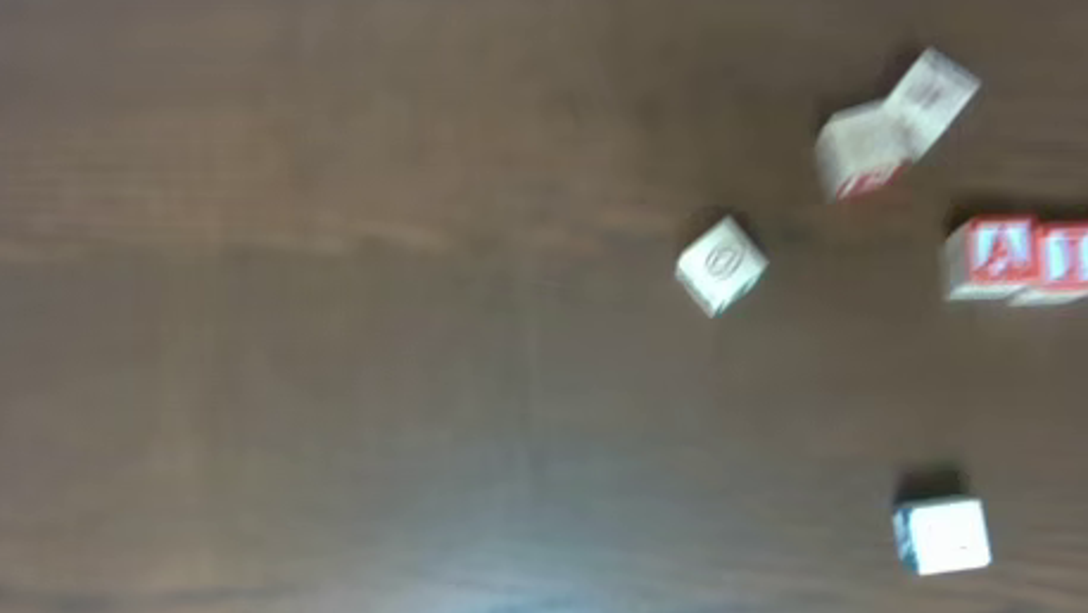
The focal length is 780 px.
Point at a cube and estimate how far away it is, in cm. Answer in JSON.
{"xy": [989, 248], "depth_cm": 35.3}
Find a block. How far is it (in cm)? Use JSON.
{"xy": [720, 264], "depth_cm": 36.7}
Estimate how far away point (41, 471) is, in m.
0.430
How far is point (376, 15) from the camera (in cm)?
42.8
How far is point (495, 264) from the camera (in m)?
0.410
